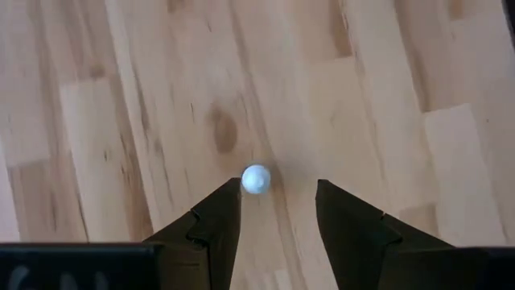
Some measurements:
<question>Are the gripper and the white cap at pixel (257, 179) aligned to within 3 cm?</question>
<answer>yes</answer>
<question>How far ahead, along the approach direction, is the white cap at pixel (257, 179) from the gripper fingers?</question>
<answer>about 0.035 m</answer>
